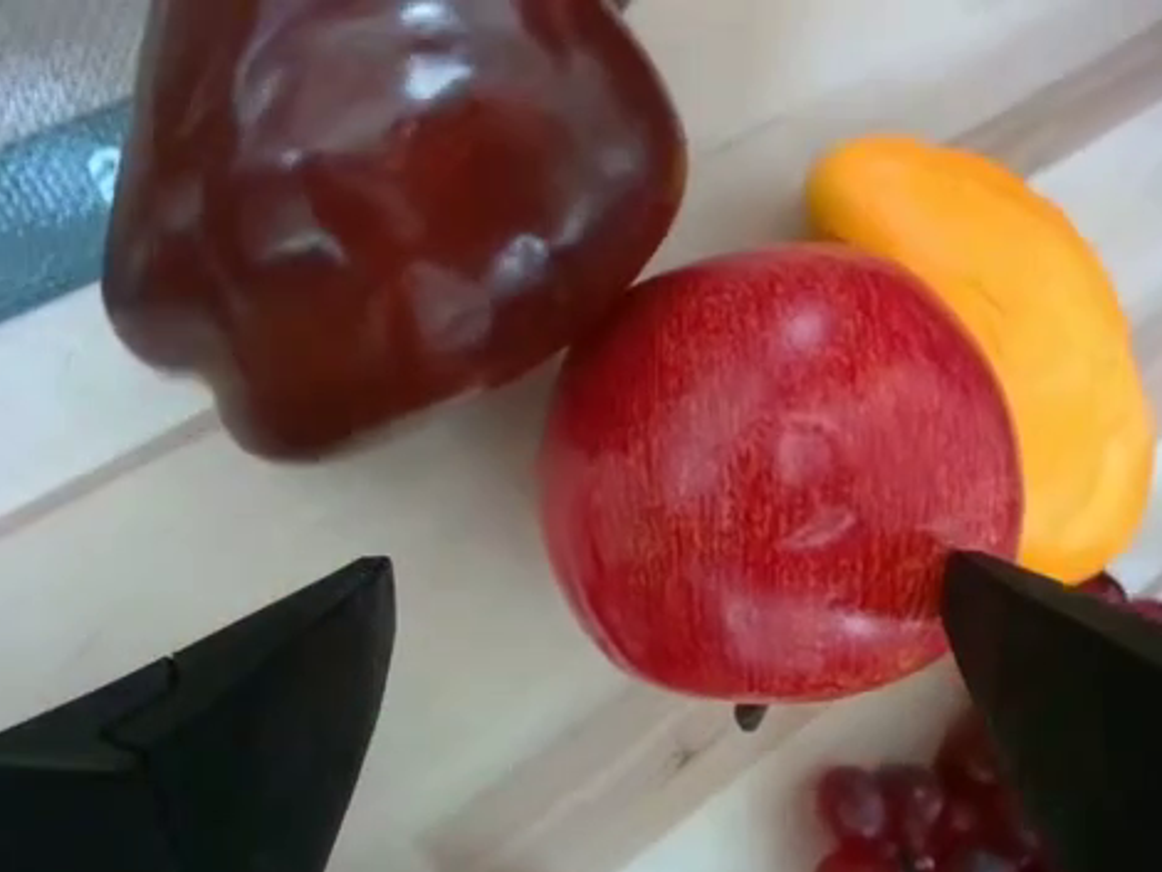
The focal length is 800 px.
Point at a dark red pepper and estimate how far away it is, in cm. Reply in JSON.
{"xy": [379, 201], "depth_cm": 9.4}
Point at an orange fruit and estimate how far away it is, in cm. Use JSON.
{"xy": [1009, 322], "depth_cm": 15.4}
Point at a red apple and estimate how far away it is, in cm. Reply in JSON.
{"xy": [784, 470], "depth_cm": 10.7}
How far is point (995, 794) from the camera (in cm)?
19.2
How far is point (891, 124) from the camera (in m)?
0.191
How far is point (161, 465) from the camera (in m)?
0.142
